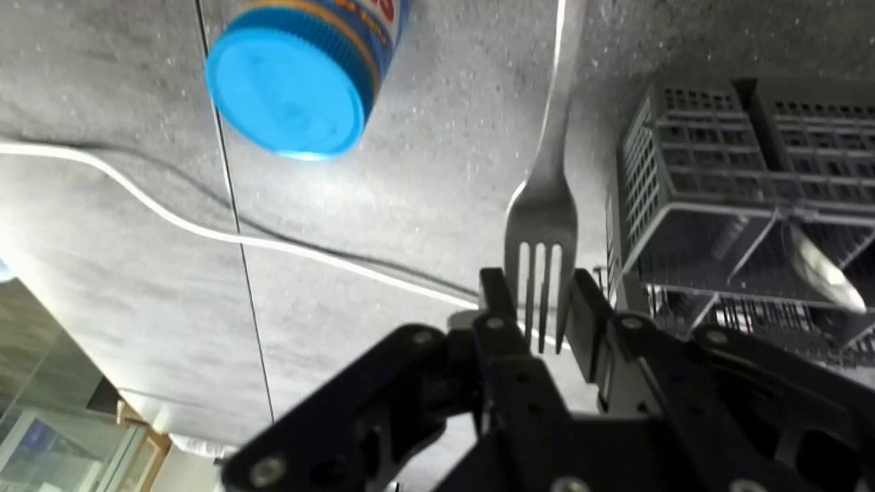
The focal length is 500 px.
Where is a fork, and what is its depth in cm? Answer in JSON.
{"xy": [542, 209], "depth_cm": 16.5}
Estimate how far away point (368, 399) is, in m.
0.098
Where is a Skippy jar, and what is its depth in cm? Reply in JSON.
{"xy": [299, 59], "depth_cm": 20.7}
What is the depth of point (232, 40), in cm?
20.7
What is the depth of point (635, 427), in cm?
9.3
